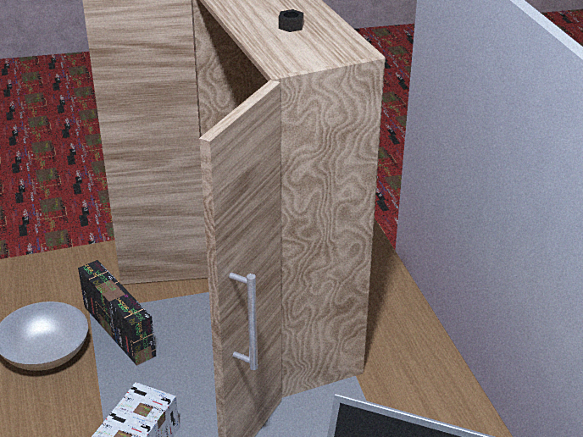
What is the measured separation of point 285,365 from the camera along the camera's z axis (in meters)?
1.44

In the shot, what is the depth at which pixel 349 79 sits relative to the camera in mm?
1193

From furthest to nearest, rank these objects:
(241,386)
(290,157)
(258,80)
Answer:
(258,80) → (241,386) → (290,157)

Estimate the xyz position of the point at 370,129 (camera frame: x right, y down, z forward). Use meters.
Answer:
(0.105, -0.118, 1.250)

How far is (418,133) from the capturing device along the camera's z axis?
71.59 inches

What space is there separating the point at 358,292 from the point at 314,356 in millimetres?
127

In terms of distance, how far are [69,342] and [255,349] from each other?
1.561ft

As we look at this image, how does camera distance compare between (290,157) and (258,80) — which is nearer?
(290,157)

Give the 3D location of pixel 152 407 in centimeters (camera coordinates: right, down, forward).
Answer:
(-20.1, 27.5, 136.6)

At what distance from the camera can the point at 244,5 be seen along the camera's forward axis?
4.373 feet

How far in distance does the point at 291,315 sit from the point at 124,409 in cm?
27.6

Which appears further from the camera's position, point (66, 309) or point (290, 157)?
point (66, 309)

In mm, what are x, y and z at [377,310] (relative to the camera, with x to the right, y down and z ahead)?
(150, 161, 1647)

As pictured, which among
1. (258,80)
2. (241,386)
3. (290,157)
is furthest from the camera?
(258,80)

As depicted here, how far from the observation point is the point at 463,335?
176.3 centimetres

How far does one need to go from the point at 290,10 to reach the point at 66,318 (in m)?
0.67

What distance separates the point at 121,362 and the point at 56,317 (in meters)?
0.15

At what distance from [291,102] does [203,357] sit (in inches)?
21.52

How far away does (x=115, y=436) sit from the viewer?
1322 millimetres

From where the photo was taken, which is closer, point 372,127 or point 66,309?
point 372,127

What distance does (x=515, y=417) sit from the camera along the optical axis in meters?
1.60

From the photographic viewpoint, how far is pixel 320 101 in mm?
1194

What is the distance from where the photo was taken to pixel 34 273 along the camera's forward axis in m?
1.73
